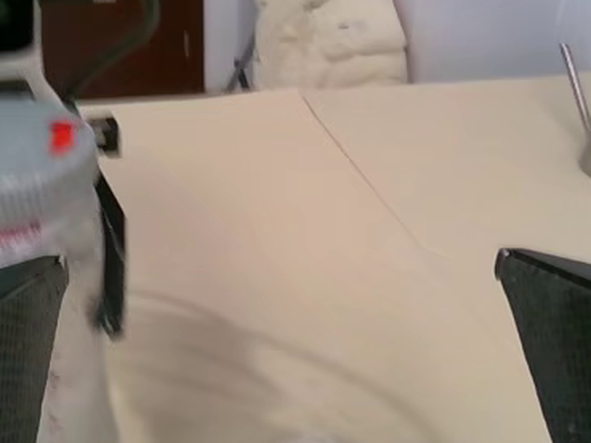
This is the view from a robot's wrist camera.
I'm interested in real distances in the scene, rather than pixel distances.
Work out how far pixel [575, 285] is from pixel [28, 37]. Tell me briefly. Straight-line distance, pixel [575, 285] to pixel [28, 37]: 15.4 centimeters.
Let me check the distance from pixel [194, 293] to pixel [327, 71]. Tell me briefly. Straight-line distance, pixel [194, 293] to pixel [327, 71]: 74.1 centimeters.
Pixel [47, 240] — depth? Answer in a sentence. In this image, the depth of pixel [47, 240] is roughly 13.2 centimeters.
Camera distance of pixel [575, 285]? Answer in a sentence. The depth of pixel [575, 285] is 8.4 centimeters.
